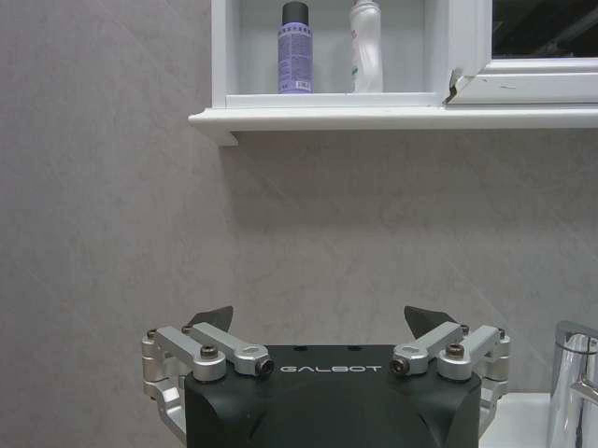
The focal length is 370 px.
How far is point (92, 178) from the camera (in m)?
0.555
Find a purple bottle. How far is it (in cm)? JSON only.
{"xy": [295, 44], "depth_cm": 45.0}
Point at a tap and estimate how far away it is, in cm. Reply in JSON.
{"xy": [574, 397], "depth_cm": 44.6}
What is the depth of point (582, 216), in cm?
52.6
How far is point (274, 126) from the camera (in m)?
0.429
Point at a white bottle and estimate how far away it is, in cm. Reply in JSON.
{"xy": [366, 16], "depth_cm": 45.5}
